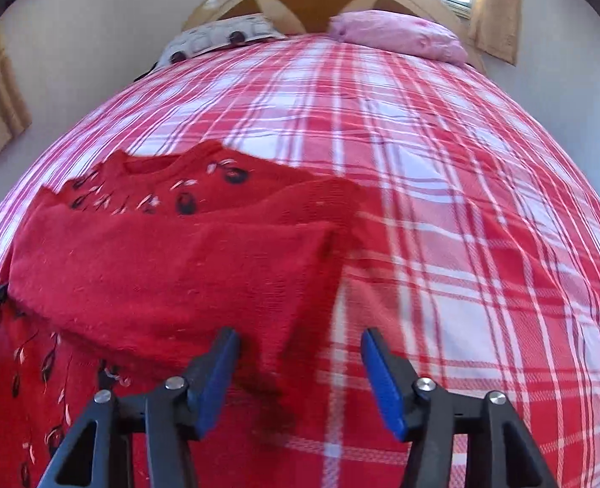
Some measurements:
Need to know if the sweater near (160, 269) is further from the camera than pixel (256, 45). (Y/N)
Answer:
N.
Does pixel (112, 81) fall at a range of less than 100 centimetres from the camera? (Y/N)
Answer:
N.
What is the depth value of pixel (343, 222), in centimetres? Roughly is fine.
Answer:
About 16 centimetres.
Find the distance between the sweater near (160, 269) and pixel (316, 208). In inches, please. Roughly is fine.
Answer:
About 4 inches.
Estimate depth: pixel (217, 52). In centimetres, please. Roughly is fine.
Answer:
About 85 centimetres.
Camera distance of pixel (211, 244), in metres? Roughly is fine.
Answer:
About 0.16 metres.
